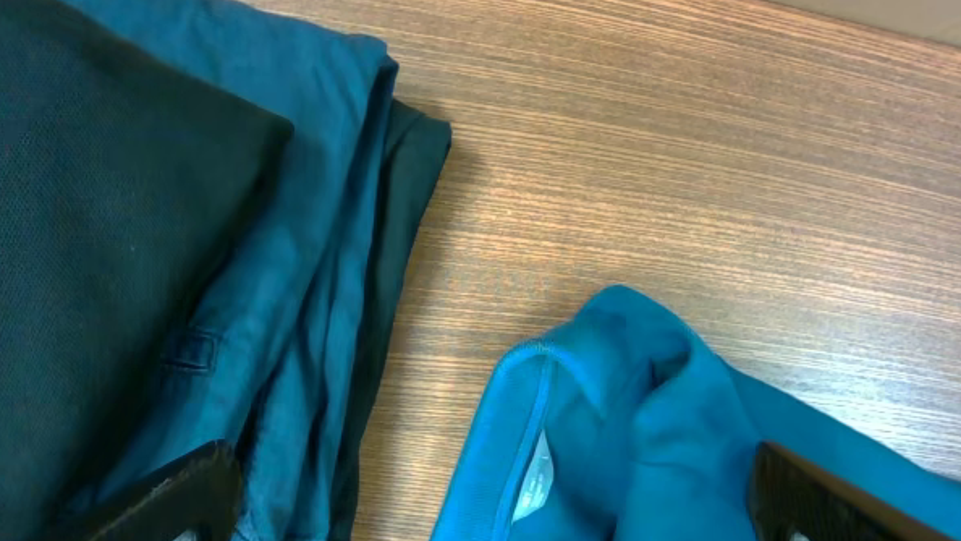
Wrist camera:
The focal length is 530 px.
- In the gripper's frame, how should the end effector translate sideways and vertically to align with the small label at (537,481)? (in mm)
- right: 20 mm and down: 127 mm
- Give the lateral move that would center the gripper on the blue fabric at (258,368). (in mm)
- left: 86 mm
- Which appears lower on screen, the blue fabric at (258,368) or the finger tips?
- the finger tips
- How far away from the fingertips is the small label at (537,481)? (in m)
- 0.173 m
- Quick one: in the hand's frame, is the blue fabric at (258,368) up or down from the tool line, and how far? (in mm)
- down: 39 mm
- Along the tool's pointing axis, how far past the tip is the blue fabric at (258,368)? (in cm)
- 8.5 cm
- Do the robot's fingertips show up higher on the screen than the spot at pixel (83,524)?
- yes
